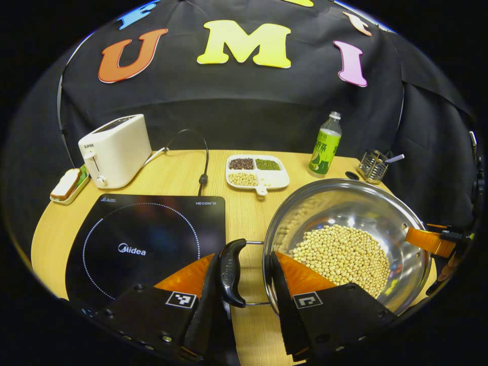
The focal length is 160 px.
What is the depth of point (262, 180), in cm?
35.8
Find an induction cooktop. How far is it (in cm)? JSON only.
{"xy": [146, 234], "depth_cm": 18.4}
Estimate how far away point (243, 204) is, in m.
0.307
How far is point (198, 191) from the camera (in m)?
0.313
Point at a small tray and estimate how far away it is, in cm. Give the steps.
Pixel: (272, 178)
Opposite edges: (225, 173), (288, 176)
Apparent span = √((288 − 225)² + (176 − 173)²) = 63 px
True span ≈ 14.8 cm
Distance = focal length × true span ÷ apparent span = 160 × 14.8 ÷ 63 = 37.6 cm
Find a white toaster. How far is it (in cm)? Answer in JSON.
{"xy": [114, 148], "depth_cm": 25.6}
